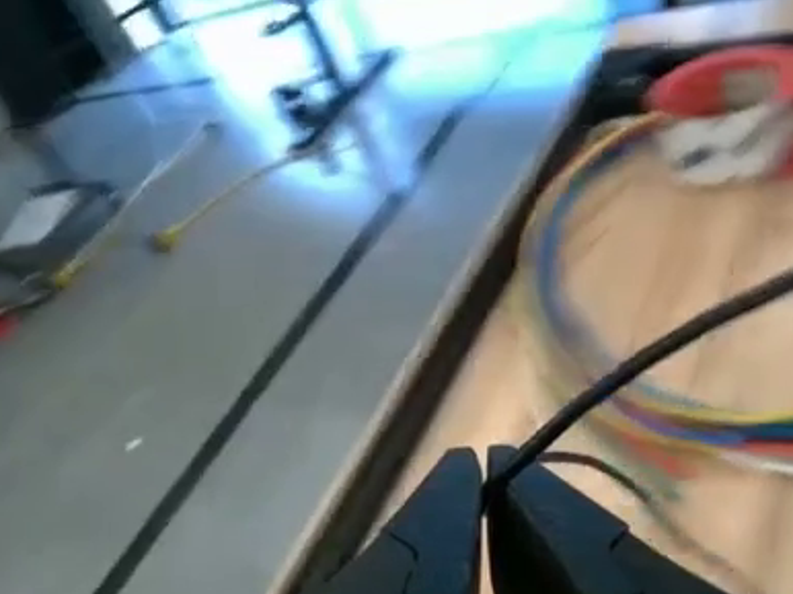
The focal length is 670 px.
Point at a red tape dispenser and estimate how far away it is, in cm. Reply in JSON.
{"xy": [763, 105], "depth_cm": 41.5}
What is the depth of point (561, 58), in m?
2.446
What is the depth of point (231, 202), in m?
2.618
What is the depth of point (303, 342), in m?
1.868
